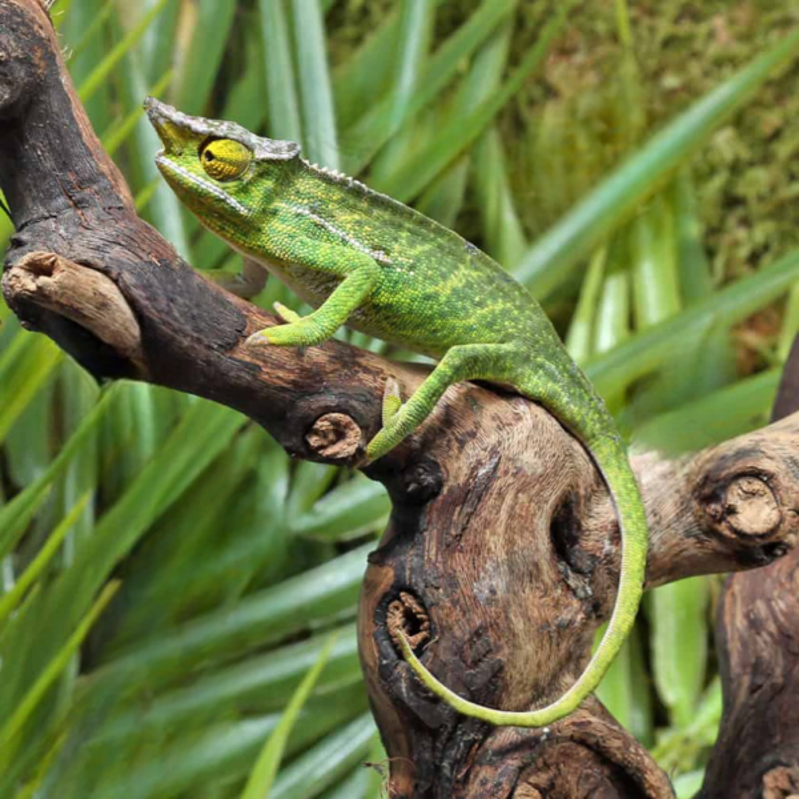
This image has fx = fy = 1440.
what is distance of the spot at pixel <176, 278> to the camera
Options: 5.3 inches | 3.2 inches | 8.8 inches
8.8 inches
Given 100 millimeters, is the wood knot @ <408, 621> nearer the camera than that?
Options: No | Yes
No
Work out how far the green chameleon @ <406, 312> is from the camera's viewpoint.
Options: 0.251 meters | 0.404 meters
0.251 meters
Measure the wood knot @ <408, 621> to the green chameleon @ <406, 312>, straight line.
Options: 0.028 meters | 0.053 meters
0.053 meters
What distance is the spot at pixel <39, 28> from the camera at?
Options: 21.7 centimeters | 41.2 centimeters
21.7 centimeters
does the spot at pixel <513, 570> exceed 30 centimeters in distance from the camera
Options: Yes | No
No
